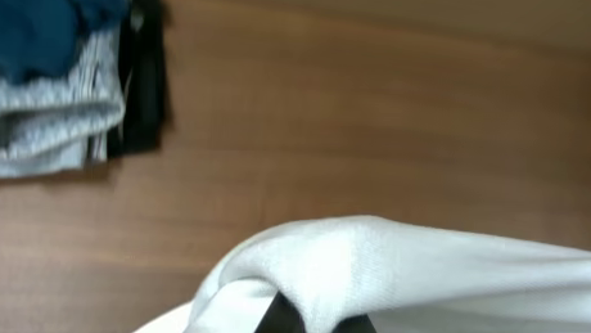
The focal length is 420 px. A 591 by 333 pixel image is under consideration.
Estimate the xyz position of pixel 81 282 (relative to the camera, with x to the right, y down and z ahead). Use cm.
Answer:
(-20.8, 11.3, 42.5)

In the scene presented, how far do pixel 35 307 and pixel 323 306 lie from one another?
43.0 cm

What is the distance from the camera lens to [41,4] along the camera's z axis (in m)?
0.43

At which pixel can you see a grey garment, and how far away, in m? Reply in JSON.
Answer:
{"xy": [13, 124], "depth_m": 0.427}

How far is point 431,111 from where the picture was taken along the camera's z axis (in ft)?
1.87

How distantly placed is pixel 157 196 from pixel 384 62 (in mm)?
358

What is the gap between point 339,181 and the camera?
0.51m

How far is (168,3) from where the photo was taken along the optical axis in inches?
22.78

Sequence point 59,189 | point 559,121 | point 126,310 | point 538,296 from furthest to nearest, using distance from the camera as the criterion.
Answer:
point 559,121
point 59,189
point 126,310
point 538,296

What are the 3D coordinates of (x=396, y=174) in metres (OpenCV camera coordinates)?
(0.128, 0.010, 0.523)

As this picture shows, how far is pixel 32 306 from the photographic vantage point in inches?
16.18

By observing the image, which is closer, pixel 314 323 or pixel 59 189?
pixel 314 323

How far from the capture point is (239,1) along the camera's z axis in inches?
23.55

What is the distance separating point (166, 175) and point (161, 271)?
4.18 inches

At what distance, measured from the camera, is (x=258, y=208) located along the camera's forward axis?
481mm

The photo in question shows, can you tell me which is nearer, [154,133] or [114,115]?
[114,115]

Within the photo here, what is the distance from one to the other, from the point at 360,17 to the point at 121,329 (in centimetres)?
50.7

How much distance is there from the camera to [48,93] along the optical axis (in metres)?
0.42
